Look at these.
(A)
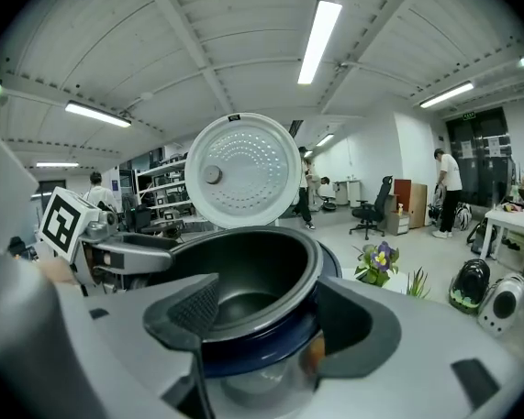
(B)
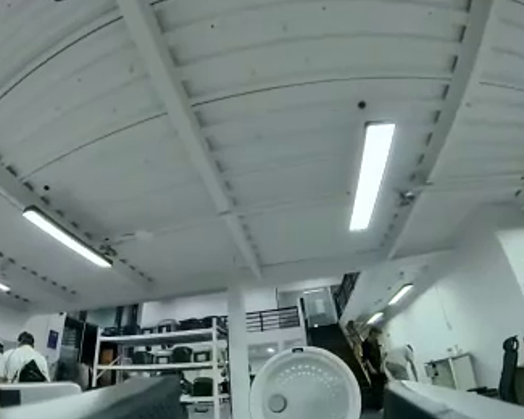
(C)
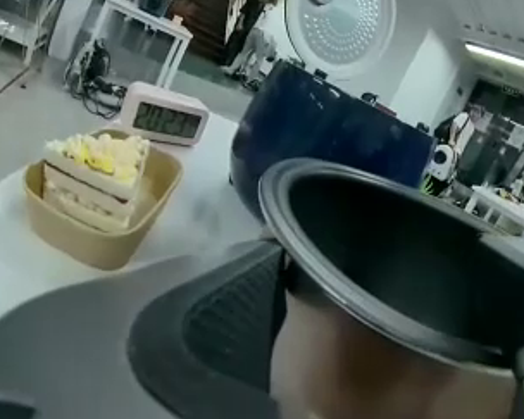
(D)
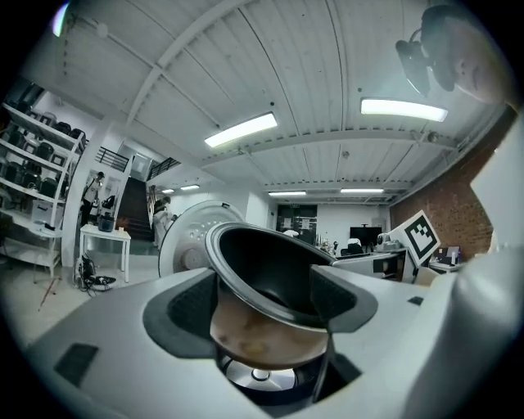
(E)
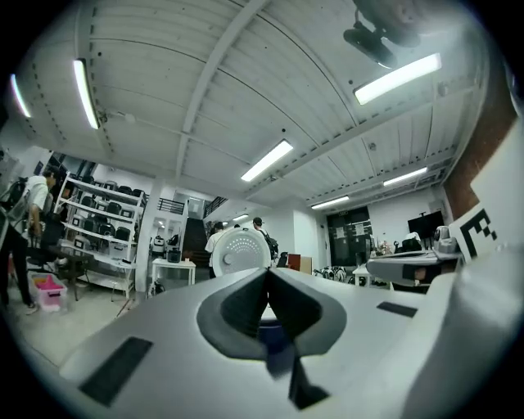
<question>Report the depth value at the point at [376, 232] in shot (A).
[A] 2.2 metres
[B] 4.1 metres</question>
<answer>[A]</answer>
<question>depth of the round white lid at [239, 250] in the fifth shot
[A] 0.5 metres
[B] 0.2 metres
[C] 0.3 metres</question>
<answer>[A]</answer>
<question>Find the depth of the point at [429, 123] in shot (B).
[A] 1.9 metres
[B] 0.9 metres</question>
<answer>[A]</answer>
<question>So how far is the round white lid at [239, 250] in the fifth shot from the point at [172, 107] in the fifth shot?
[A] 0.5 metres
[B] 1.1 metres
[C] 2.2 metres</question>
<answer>[C]</answer>
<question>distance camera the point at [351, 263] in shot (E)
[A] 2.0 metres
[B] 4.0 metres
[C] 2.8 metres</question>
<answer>[B]</answer>
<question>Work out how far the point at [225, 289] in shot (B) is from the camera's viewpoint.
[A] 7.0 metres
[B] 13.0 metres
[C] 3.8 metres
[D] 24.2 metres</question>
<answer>[C]</answer>
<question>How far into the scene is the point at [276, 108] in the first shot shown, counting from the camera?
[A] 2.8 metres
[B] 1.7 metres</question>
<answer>[A]</answer>
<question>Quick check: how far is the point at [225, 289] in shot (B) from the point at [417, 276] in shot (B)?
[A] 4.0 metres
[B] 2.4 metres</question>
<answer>[A]</answer>
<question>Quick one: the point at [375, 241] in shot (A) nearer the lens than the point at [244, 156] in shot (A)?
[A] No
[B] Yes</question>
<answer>[A]</answer>
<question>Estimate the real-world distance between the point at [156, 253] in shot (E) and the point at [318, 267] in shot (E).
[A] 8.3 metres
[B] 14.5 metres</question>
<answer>[A]</answer>
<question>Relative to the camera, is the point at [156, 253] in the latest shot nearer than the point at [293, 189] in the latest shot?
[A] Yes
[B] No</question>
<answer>[B]</answer>
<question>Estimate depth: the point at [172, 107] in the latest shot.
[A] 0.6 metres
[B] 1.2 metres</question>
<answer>[B]</answer>
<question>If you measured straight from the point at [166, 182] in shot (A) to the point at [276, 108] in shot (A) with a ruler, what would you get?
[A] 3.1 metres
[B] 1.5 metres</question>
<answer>[A]</answer>
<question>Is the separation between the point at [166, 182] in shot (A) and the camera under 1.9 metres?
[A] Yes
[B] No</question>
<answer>[B]</answer>
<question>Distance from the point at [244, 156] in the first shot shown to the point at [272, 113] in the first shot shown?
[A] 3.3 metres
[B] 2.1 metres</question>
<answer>[A]</answer>
